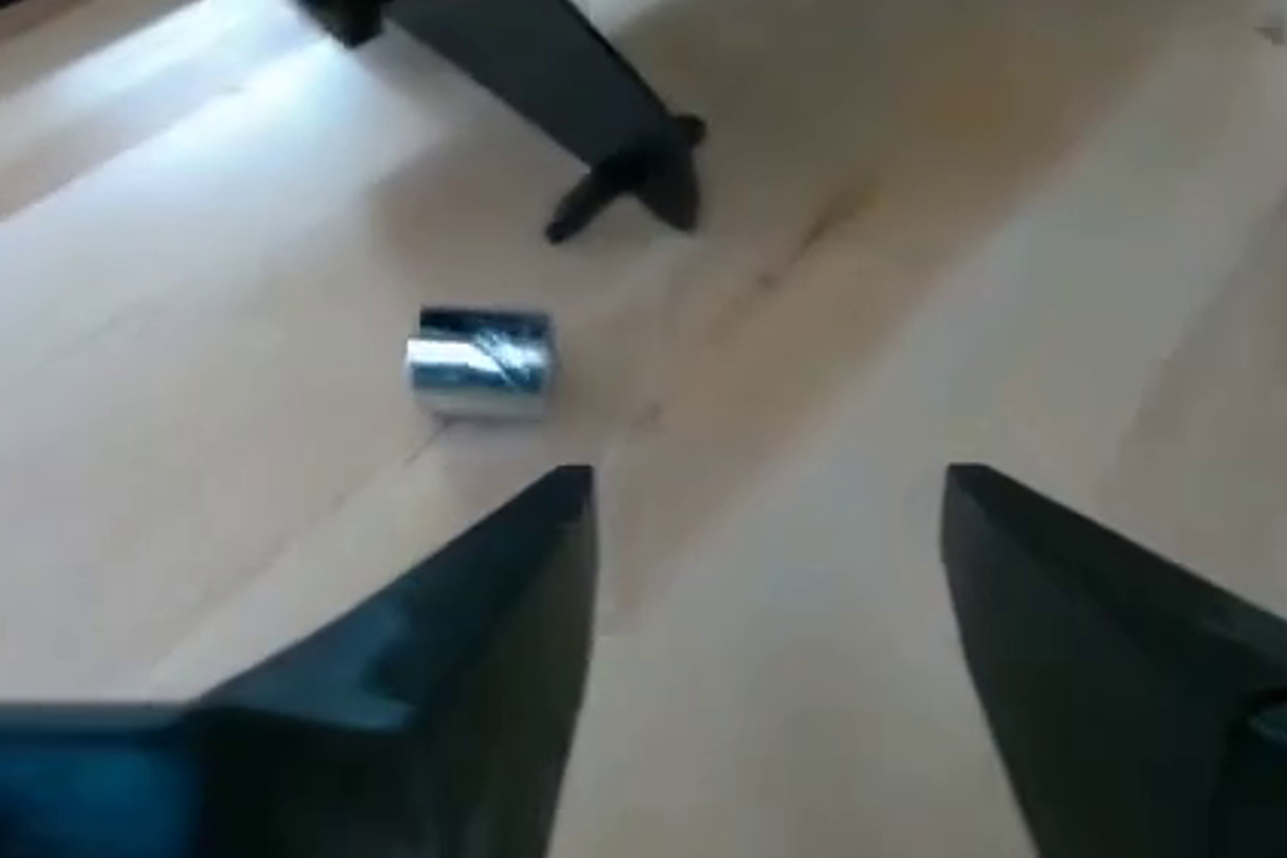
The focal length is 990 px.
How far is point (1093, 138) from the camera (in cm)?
20.4
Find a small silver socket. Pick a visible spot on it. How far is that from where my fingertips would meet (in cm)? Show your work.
Where the fingertips would meet: pixel (785, 512), depth ≈ 11.0 cm
Small silver socket: pixel (476, 360), depth ≈ 14.8 cm
Forward = object depth − fingertip depth = 14.8 − 11.0 = 3.8 cm
Right of the fingertips ≈ -4.3 cm
Down from the fingertips ≈ -1.6 cm
Distance = √(forward² + right² + down²) = √(3.8² + (-4.3)² + (-1.6)²) = 6.0 cm
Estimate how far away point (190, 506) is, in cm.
14.5
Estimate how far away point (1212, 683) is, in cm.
6.2
